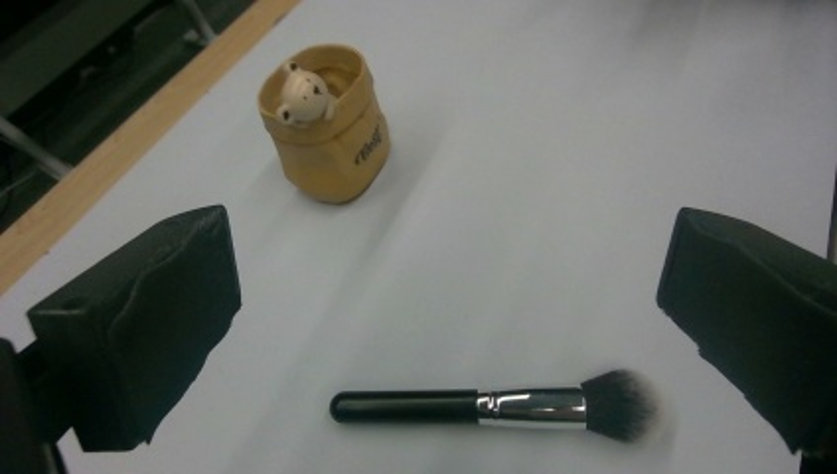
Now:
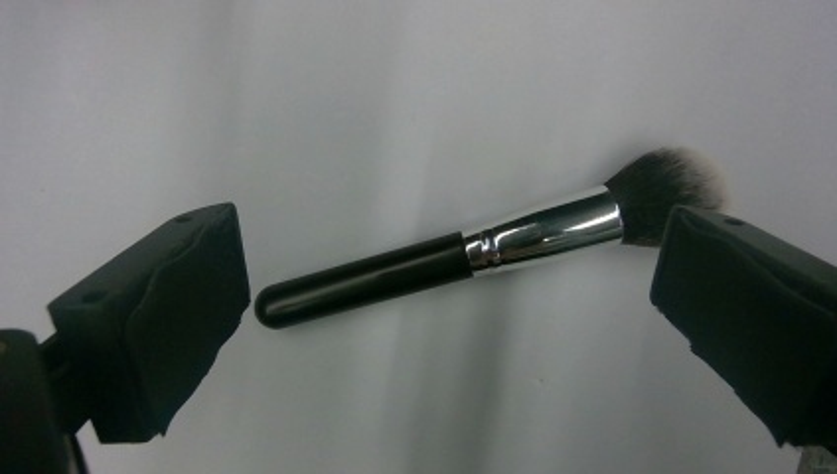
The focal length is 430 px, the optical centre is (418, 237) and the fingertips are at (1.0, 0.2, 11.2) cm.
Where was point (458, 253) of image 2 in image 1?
[471, 402]
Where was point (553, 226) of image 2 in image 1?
[540, 401]
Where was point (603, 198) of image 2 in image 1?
[578, 391]
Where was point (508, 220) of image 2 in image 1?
[510, 389]
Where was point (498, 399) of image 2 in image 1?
out of view
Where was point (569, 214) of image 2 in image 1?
[552, 396]
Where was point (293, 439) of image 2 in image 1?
out of view
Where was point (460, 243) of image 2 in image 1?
[474, 396]
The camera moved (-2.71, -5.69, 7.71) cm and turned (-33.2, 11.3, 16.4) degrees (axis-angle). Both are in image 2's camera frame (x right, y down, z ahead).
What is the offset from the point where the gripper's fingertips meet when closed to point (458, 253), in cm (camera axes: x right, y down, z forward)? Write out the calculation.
Match in image 1: (471, 402)
Lens distortion: small
Corrected for the turn = (471, 402) rotated by (33.2, -11.3, -16.4) degrees = (391, 138)
Parallax in y = 138 − 253 = -115 px
Pixels from centre = 138 − 237 = -99 px
Depth = (focal length × move down − pixels from centre × move ahead) ÷ parallax = (430 × (-5.69) − (-99) × 7.71) ÷ (-115) = (-2446.7 − (-763.29)) ÷ (-115) = -1683.41 ÷ (-115) = 14.6 cm
Right of the camera = (x − centre x) × depth ÷ focal length = (458 − 418) × 14.6 ÷ 430 = 1.4 cm
Down from the camera = (y − centre y) × depth ÷ focal length = (253 − 237) × 14.6 ÷ 430 = 0.5 cm
Offset = (right, down, depth) − fingertips = (1.4, 0.5, 14.6) − (1.0, 0.2, 11.2) = (0.4, 0.3, 3.4) cm
Between the fingers? no
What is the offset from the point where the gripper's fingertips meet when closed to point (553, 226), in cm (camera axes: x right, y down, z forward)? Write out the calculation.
Match in image 1: (540, 401)
Lens distortion: small
Corrected for the turn = (540, 401) rotated by (33.2, -11.3, -16.4) degrees = (452, 118)
Parallax in y = 118 − 226 = -108 px
Pixels from centre = 118 − 237 = -119 px
Depth = (focal length × move down − pixels from centre × move ahead) ÷ parallax = (430 × (-5.69) − (-119) × 7.71) ÷ (-108) = (-2446.7 − (-917.49)) ÷ (-108) = -1529.21 ÷ (-108) = 14.2 cm
Right of the camera = (x − centre x) × depth ÷ focal length = (553 − 418) × 14.2 ÷ 430 = 4.5 cm
Down from the camera = (y − centre y) × depth ÷ focal length = (226 − 237) × 14.2 ÷ 430 = -0.4 cm
Offset = (right, down, depth) − fingertips = (4.5, -0.4, 14.2) − (1.0, 0.2, 11.2) = (3.5, -0.6, 3.0) cm
Between the fingers? no
